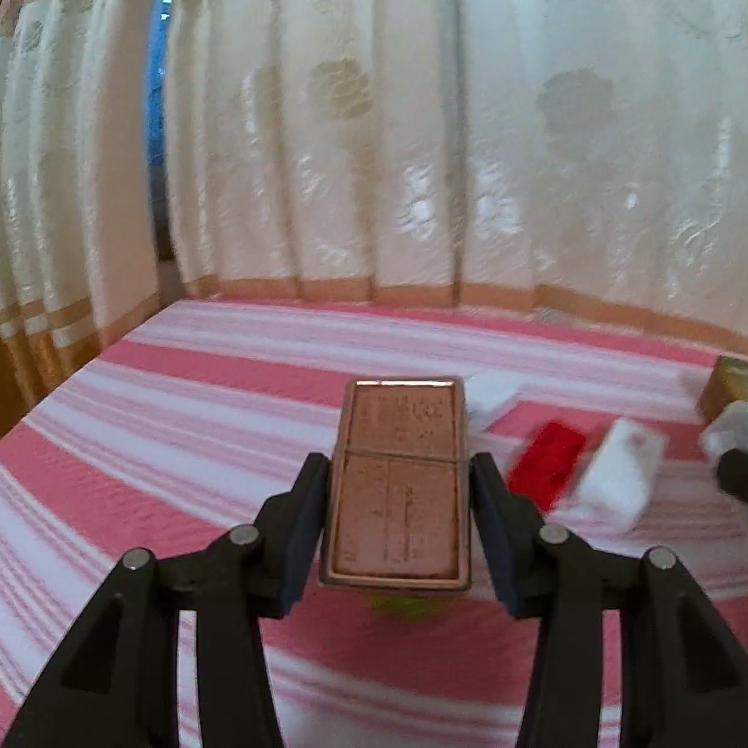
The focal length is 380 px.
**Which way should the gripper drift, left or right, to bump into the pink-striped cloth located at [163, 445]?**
left

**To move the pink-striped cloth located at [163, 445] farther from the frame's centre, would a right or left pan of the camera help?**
right

